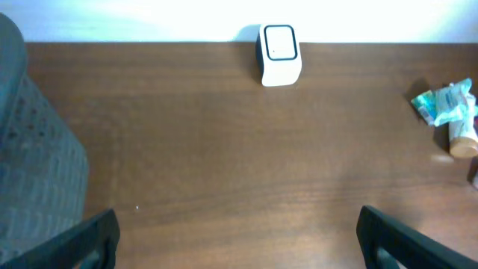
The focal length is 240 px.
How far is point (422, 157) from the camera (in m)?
0.569
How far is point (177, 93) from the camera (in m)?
0.546
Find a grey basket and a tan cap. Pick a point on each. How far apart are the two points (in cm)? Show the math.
Grey basket: at (43, 163), depth ≈ 28.1 cm
Tan cap: at (464, 146), depth ≈ 54.3 cm
Gap across the image ≈ 73.8 cm
Depth gap = 54.3 - 28.1 = 26.2 cm
Total distance = √(gap across the image² + depth gap²) = √(73.8² + 26.2²) = 78.3 cm
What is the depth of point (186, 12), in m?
0.534
